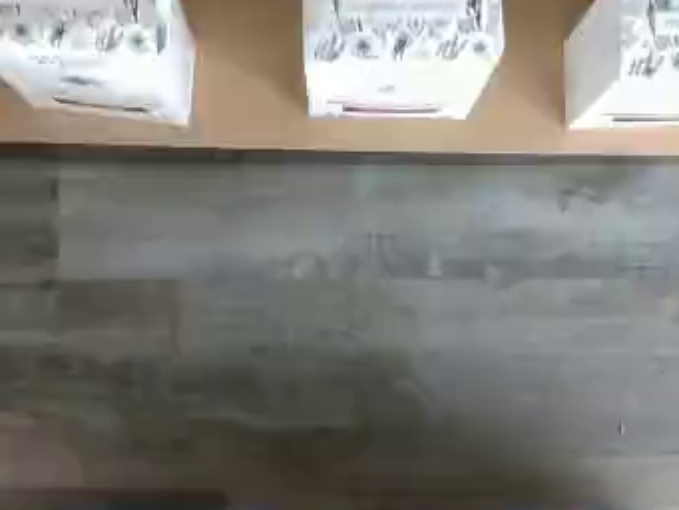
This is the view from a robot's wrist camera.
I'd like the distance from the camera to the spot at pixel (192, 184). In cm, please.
98.9
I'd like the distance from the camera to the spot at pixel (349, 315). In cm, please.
97.8
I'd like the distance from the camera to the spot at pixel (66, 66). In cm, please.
77.9
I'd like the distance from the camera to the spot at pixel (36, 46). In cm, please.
74.7
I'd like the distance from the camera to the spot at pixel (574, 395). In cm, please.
97.3
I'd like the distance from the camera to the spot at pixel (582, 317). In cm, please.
98.0
